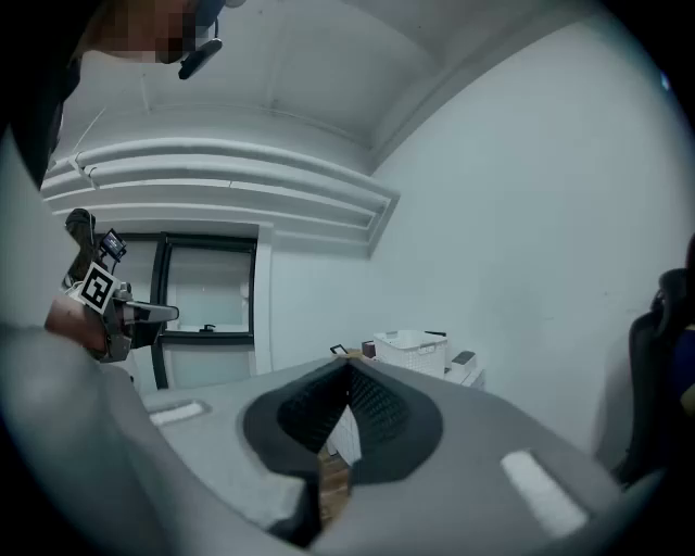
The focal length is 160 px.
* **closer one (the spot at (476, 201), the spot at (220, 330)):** the spot at (476, 201)
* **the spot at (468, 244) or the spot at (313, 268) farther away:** the spot at (313, 268)
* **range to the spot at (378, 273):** 5.1 feet
